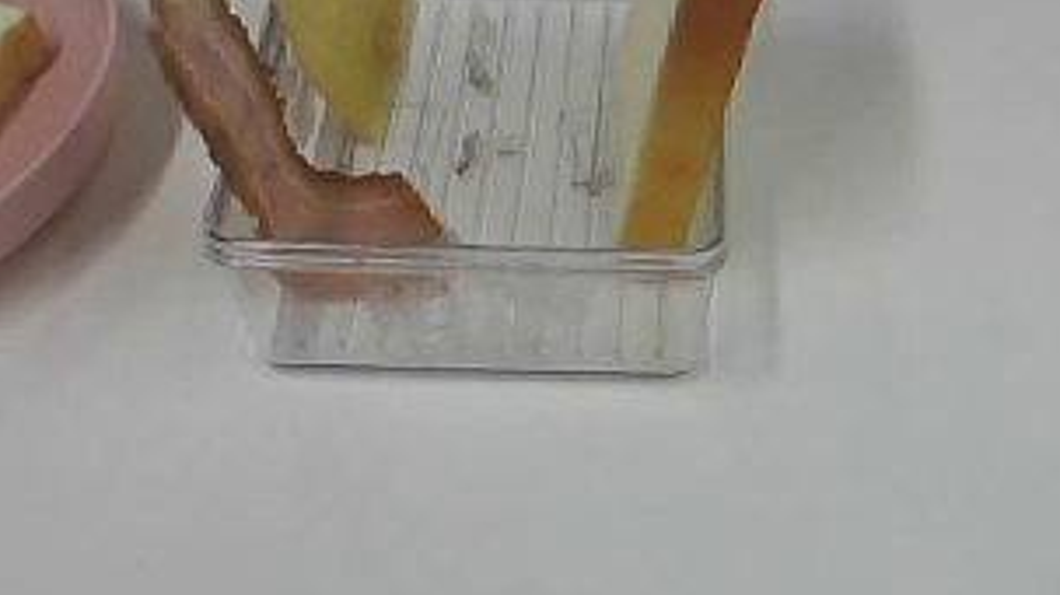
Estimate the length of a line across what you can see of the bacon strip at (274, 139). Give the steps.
Actual span ~ 7.9 cm
Edges: (152, 7), (370, 244)
Apparent span = sqrt((370 - 152)**2 + (244 - 7)**2) = 322 px
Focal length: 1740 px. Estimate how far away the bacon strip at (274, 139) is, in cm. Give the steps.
Distance = focal length * actual span / apparent span = 1740 * 7.9 / 322 = 42.7 cm
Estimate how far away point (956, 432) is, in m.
0.462
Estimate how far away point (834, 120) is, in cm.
54.5
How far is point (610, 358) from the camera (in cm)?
46.9
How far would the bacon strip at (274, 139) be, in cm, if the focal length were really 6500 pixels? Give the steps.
Distance = focal length * actual span / apparent span = 6500 * 7.9 / 322 = 159.5 cm
